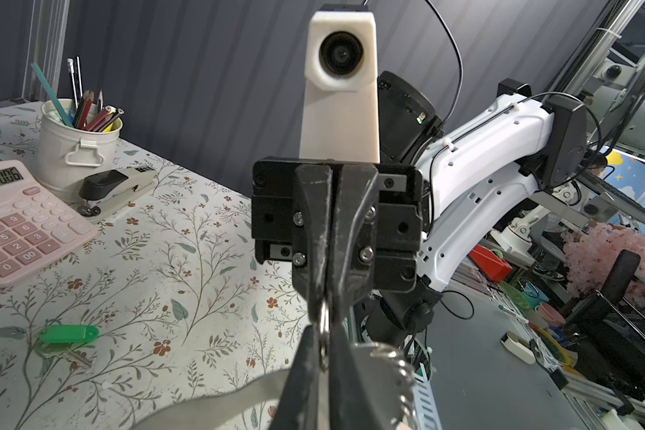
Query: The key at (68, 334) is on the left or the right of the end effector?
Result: left
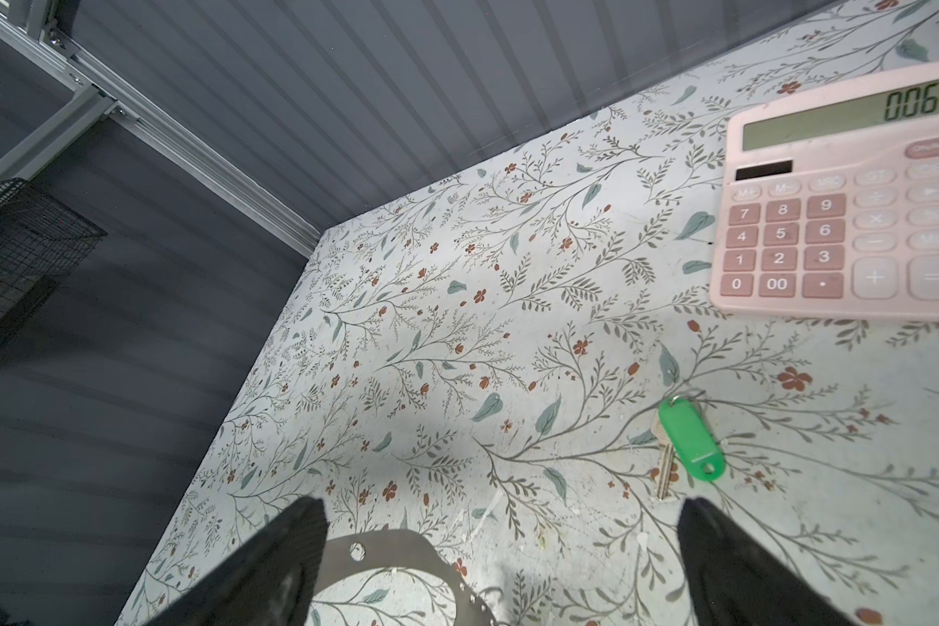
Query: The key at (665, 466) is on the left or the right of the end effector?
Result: right
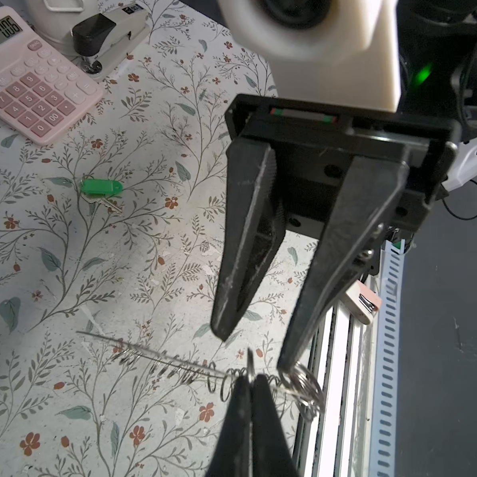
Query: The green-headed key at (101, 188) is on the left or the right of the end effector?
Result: left
